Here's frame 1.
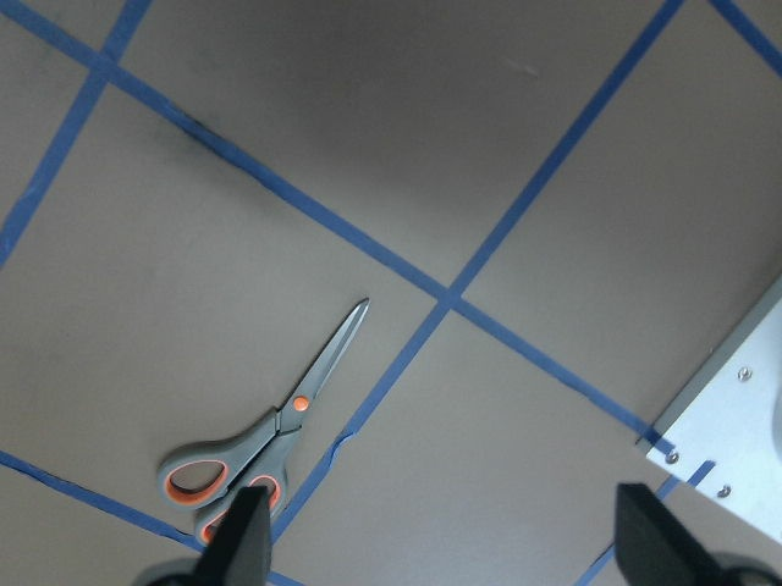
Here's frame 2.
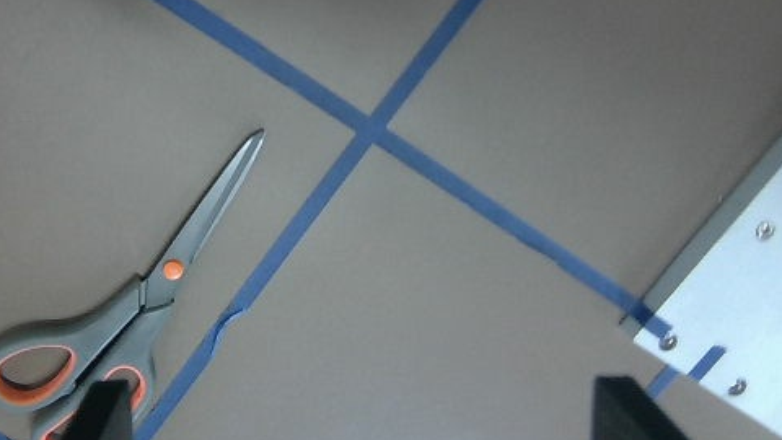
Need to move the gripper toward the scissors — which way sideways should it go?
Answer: Left
